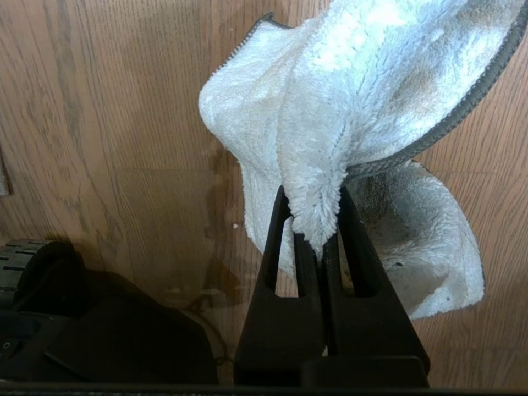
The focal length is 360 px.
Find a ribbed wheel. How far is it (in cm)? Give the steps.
Position in the image: (16, 265)
Edge pixels: (2, 247), (30, 287)
Size in the image = sqrt((30 - 2)**2 + (287 - 247)**2) = 49 px
True size ~ 6.0 cm
Depth = focal length * true size / size in the image = 360 * 6.0 / 49 = 44.1 cm
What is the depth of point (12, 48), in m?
0.410
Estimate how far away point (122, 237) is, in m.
0.503
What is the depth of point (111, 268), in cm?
52.3
